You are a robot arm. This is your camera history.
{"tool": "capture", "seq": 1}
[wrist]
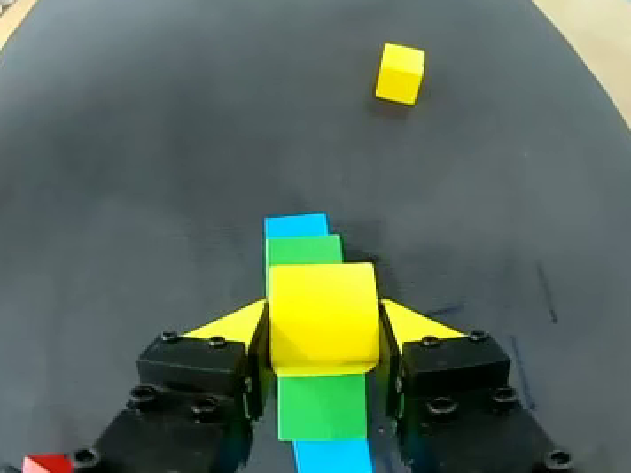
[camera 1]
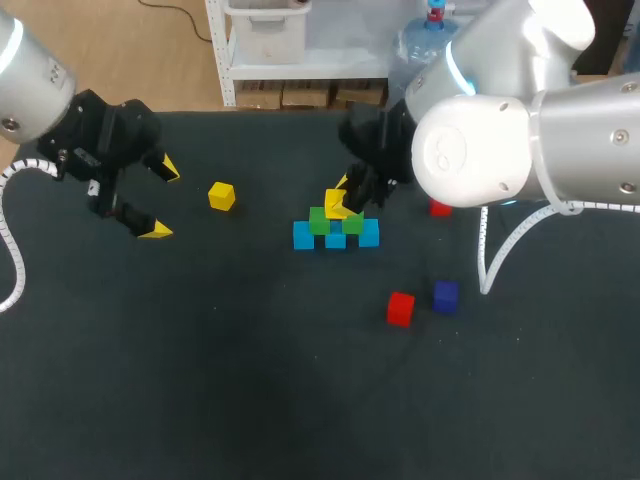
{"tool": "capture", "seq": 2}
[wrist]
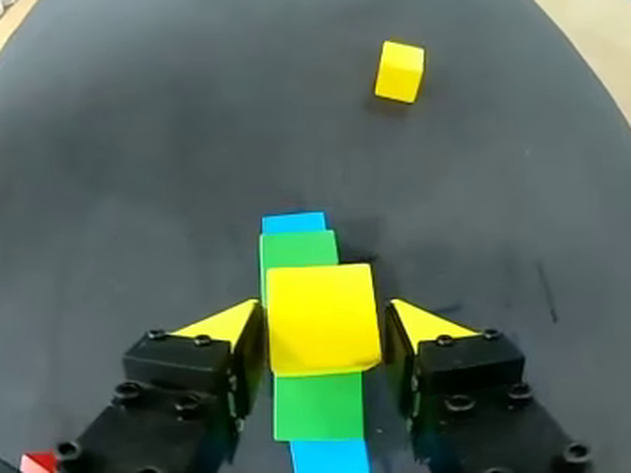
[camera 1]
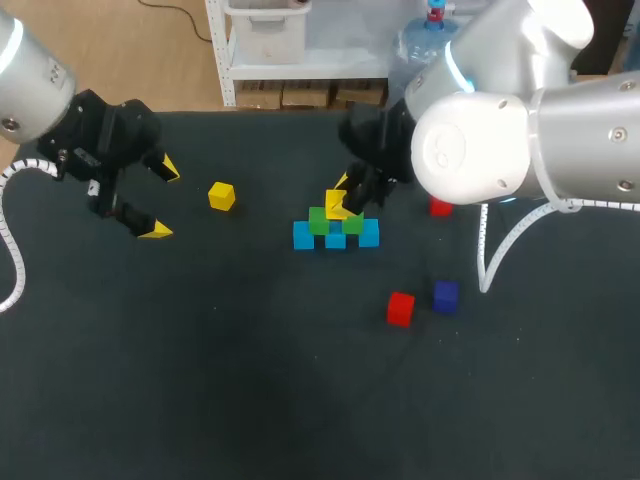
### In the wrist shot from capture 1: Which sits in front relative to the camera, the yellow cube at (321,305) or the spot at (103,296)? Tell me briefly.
Closer: the yellow cube at (321,305)

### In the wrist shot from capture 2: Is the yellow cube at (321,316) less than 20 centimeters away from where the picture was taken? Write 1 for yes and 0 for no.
1

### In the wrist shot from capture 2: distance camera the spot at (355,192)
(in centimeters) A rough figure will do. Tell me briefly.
I'd say 22 centimeters.

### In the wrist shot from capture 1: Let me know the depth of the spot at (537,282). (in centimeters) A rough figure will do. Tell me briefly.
Its depth is about 20 centimeters.

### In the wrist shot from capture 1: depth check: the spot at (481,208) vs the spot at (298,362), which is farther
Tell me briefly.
The spot at (481,208) is deeper.

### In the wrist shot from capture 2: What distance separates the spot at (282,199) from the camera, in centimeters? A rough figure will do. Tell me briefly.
Roughly 22 centimeters from the viewpoint.

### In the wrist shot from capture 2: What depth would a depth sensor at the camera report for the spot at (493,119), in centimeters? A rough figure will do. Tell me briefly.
Maybe 25 centimeters.

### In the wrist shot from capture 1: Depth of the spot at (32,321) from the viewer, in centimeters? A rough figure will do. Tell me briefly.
Its depth is about 18 centimeters.

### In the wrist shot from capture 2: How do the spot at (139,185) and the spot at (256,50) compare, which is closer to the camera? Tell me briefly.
The spot at (139,185), it seems.

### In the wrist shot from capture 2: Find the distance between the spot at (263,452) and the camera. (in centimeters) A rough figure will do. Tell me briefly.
16 centimeters.

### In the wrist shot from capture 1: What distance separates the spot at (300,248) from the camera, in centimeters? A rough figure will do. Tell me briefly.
About 14 centimeters from the camera.

